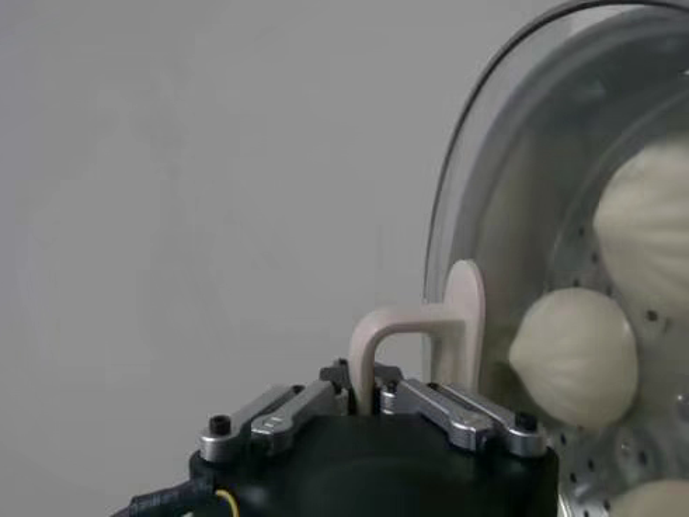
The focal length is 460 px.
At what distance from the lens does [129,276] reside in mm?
481

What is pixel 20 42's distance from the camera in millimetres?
461

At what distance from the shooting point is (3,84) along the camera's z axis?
461 mm

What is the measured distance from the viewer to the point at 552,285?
1.010 feet

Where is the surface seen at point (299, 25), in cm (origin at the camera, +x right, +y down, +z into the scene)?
(-4.8, -24.3, 48.3)

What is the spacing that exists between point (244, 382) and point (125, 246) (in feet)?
0.631

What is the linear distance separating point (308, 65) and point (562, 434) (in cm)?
41.3

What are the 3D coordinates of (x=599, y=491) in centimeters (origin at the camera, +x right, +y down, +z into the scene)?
(14.9, 13.6, 27.0)

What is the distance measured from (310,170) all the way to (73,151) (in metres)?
0.248

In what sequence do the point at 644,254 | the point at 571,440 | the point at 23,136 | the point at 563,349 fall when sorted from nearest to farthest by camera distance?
the point at 644,254 → the point at 563,349 → the point at 571,440 → the point at 23,136

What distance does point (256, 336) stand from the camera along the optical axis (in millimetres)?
497

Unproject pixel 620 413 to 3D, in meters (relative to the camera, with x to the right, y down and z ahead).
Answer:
(0.147, 0.082, 0.246)

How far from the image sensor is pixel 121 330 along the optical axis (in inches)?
18.95

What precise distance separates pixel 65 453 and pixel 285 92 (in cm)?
45.0

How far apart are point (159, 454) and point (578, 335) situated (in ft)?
1.441

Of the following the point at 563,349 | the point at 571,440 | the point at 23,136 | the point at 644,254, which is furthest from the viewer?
the point at 23,136

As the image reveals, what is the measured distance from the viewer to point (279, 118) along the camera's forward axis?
0.492 metres

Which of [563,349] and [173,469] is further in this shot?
[173,469]

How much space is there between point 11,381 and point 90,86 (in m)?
0.319

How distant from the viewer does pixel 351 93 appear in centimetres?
49.8

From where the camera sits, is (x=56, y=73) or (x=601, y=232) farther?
(x=56, y=73)

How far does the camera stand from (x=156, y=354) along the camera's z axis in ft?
1.595

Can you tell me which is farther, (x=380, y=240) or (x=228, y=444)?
(x=380, y=240)
